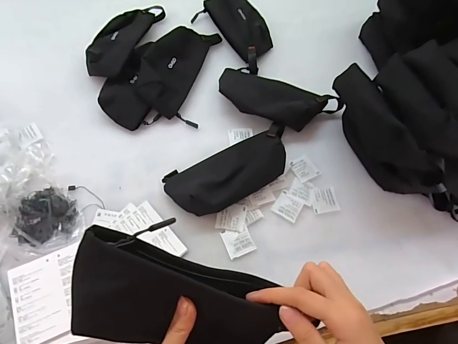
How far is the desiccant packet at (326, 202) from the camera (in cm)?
46.8
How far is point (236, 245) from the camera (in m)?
0.436
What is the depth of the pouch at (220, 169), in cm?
46.7
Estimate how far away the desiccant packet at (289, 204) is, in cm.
46.2
